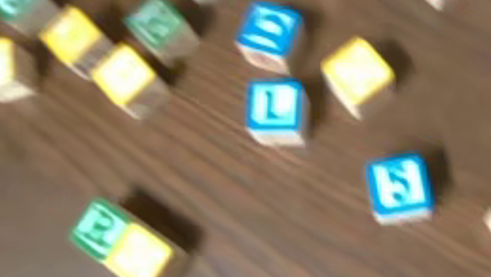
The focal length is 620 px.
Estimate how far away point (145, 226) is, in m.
0.359
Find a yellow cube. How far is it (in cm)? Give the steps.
Pixel: (359, 76)
Edge pixels: (338, 50), (374, 96)
Span in pixels = √((374 − 338)² + (96 − 50)²) = 58 px
Physical span ≈ 3.5 cm
Depth = focal length × physical span / span in pixels = 620 × 3.5 / 58 = 37.4 cm
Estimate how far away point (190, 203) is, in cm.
38.7
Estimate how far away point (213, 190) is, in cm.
38.6
